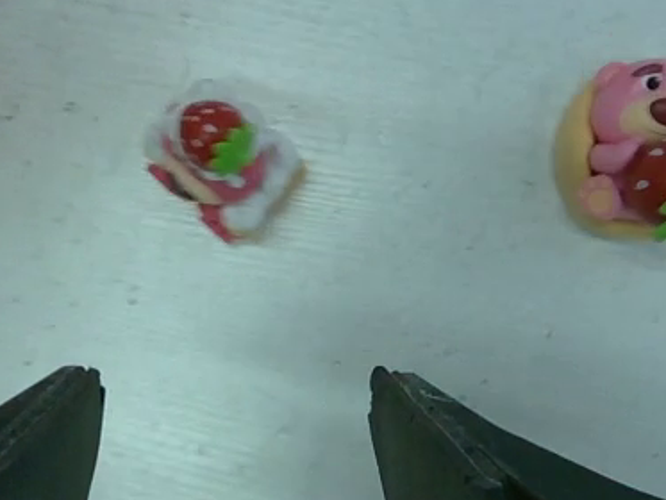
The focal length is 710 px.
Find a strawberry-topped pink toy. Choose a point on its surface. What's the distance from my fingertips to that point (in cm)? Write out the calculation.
Where the fingertips would meet: pixel (223, 352), depth ≈ 14.9 cm
Strawberry-topped pink toy: pixel (215, 154), depth ≈ 20.6 cm
Ahead = object depth − fingertip depth = 20.6 − 14.9 = 5.7 cm
Right of the fingertips ≈ -0.4 cm
Down from the fingertips ≈ -5.1 cm
Straight-line distance = √(ahead² + right² + down²) = √(5.7² + (-0.4)² + (-5.1)²) = 7.7 cm
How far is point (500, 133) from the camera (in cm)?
26.4
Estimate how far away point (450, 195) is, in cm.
26.6
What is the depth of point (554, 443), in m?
0.260
